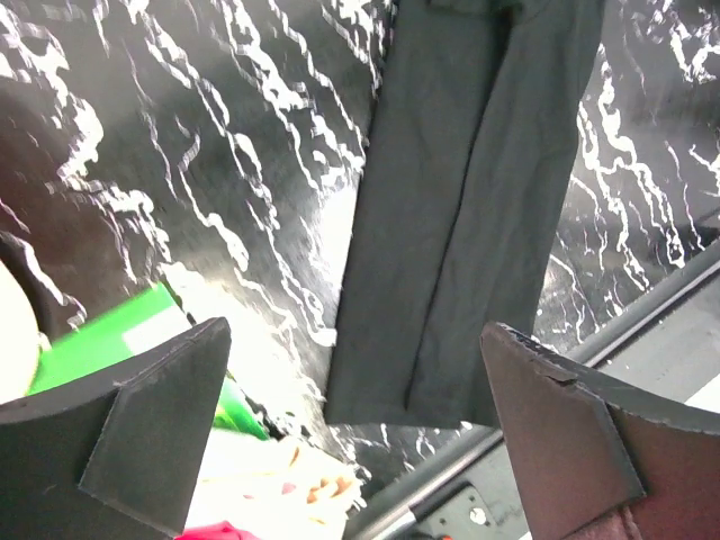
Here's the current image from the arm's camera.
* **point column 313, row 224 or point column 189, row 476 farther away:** Point column 313, row 224.
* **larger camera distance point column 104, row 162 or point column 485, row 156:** Point column 485, row 156.
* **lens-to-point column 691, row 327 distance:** 21 in.
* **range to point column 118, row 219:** 14 in.
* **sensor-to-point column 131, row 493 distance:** 3 in.
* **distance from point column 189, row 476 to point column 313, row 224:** 12 in.
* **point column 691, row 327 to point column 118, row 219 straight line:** 26 in.
